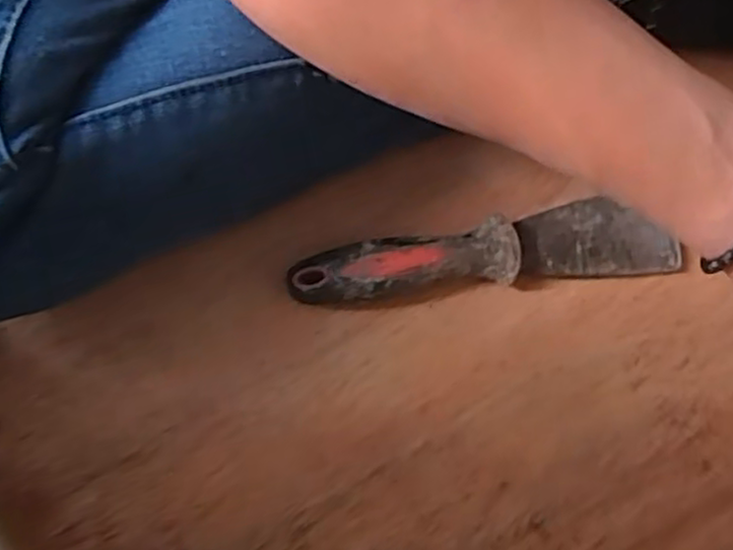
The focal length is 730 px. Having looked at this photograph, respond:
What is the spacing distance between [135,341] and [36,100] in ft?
0.517

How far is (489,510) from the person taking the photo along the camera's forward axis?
37.3 cm

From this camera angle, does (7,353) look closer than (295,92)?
No

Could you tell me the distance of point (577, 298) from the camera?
40.6cm

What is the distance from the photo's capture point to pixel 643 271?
39.9 centimetres

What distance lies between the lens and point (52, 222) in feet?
0.960

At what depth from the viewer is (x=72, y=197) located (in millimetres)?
292

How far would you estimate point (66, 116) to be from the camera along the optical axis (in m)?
0.287

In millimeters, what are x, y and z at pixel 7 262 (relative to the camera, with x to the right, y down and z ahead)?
(-142, -5, 290)

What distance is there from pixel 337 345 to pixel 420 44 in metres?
0.173

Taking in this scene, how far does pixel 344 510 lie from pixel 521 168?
8.34 inches

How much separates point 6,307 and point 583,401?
0.930 feet

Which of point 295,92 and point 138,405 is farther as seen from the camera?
point 138,405

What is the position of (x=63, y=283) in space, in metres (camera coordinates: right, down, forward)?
(-0.132, 0.004, 0.320)

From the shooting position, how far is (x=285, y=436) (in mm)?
385

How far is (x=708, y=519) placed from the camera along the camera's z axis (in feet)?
1.204

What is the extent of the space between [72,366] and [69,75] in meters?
0.172

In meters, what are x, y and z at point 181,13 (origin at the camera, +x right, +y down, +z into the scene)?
(-0.078, -0.109, 0.308)

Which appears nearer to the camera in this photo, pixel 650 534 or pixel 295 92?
pixel 295 92

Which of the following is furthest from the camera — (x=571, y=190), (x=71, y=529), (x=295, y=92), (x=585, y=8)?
(x=571, y=190)

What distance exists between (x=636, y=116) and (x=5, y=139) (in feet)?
0.796

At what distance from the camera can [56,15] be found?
280mm

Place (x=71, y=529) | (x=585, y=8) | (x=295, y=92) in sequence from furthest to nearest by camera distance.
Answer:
(x=71, y=529), (x=295, y=92), (x=585, y=8)
